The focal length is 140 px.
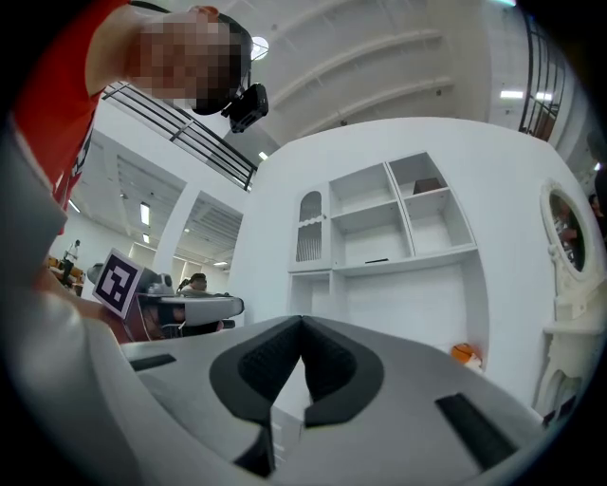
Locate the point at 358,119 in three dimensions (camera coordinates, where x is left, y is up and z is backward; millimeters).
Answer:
(-1243, 2821, -2574)

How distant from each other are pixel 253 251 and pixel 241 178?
1677mm

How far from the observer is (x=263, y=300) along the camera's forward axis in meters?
1.190

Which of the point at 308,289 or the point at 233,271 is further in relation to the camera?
the point at 233,271

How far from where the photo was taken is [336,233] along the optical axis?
0.831m

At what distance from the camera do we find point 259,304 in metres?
1.202

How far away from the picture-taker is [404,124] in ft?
3.256

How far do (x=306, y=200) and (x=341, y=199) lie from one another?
0.288 m

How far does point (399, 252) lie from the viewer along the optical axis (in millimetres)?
717

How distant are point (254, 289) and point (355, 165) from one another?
4.858 ft

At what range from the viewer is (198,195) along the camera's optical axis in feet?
5.179

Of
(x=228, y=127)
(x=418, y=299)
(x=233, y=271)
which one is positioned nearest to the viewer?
(x=418, y=299)

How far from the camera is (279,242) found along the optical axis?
133.3 centimetres

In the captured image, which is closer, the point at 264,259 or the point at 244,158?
the point at 264,259

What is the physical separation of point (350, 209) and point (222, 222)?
227.6 centimetres

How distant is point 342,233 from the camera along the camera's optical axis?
926 millimetres

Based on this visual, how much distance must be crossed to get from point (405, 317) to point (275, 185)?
1910 millimetres

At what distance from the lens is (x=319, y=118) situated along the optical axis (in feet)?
9.105

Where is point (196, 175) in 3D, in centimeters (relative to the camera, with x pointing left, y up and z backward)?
(140.7, 87.8, -151.6)

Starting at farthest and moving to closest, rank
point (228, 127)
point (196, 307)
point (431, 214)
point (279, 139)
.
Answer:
point (279, 139) > point (228, 127) > point (431, 214) > point (196, 307)

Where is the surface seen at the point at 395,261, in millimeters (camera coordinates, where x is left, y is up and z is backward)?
(-374, -78, -528)

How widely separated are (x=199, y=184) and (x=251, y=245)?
1087 mm

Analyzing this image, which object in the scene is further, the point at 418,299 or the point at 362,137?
the point at 362,137
